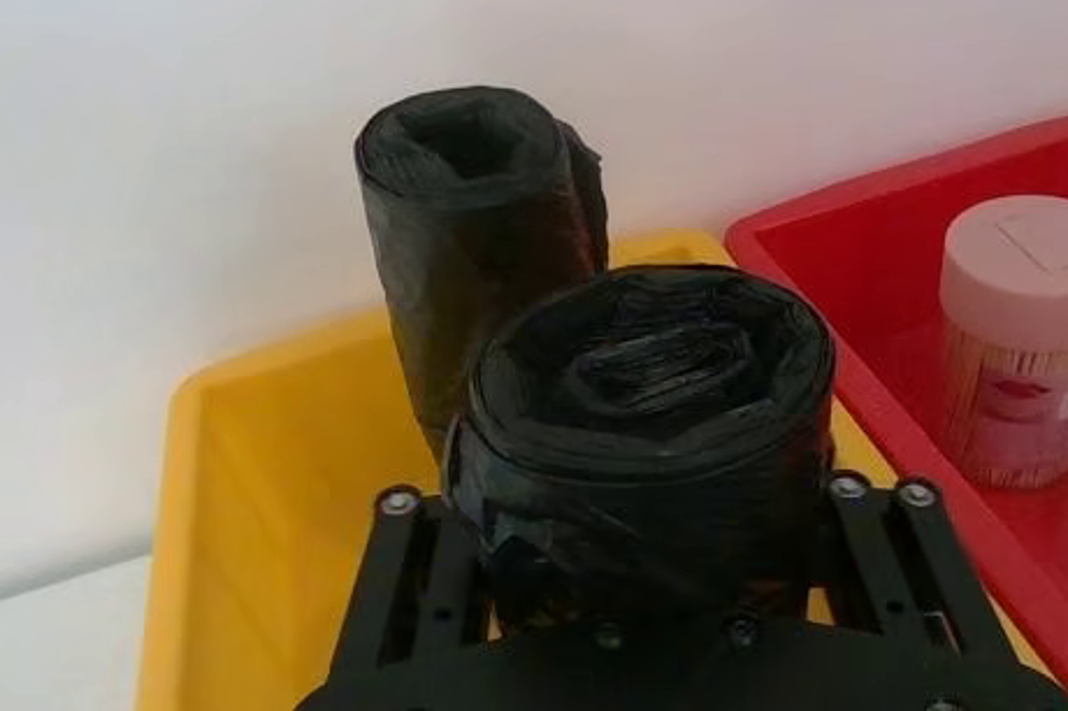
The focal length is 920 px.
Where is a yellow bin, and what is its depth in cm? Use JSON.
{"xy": [289, 433], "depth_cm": 31.1}
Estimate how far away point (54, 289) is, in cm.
27.8
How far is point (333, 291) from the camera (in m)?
0.31
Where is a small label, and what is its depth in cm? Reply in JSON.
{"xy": [1032, 419], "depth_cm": 27.9}
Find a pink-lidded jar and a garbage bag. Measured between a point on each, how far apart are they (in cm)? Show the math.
Pink-lidded jar: pixel (1036, 268), depth ~ 25.8 cm
Garbage bag: pixel (484, 210), depth ~ 16.7 cm
Offset across the image ~ 14.2 cm
Depth offset = 25.8 - 16.7 = 9.1 cm
Distance = sqrt(offset across the image**2 + depth offset**2) = sqrt(14.2**2 + 9.1**2) = 16.9 cm
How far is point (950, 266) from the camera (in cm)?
27.0
